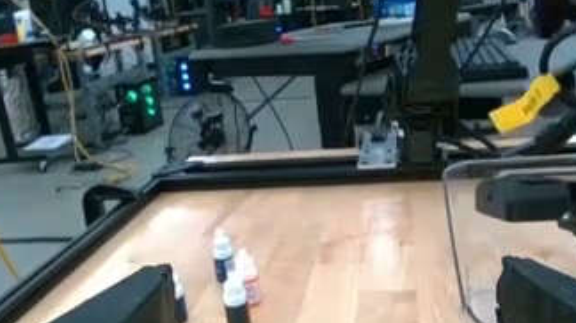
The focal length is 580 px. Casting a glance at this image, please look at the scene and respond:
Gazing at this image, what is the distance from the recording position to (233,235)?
2.100 feet

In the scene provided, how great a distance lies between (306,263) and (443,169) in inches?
10.48

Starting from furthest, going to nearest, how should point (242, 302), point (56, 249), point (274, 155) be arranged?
point (56, 249)
point (274, 155)
point (242, 302)

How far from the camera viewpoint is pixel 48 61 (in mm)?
3838

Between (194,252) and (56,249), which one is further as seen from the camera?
(56,249)

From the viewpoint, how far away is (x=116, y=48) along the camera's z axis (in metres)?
4.496

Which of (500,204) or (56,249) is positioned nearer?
(500,204)

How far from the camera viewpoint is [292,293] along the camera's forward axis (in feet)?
1.637

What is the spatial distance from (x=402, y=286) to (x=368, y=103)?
1.899 feet

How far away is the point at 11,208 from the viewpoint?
331.0 centimetres

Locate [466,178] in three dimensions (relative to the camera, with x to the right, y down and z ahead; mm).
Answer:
(223, 22, 723)

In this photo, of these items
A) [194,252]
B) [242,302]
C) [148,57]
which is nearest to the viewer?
[242,302]

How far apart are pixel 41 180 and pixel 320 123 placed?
316.9 cm

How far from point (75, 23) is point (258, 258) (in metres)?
4.061

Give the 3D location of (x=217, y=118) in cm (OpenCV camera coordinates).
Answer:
(-41.6, -25.4, 339.9)

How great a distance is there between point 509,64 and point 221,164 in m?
0.520

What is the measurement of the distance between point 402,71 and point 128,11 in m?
4.738

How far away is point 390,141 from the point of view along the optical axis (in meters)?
0.827

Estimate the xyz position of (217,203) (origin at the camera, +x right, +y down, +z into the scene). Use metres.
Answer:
(-0.091, 0.054, 0.742)

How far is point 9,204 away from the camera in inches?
133.42

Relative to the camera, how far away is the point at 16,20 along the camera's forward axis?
356.3 cm

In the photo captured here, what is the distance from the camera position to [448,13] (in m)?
0.640

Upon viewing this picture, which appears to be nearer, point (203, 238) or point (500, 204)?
point (500, 204)
